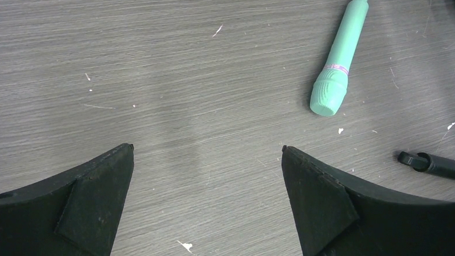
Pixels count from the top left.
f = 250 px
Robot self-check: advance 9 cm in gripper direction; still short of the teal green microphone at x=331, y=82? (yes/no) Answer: Yes.
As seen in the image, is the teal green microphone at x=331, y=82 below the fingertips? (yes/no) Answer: No.
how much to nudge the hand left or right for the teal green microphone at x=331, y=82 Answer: 17.0 cm right.
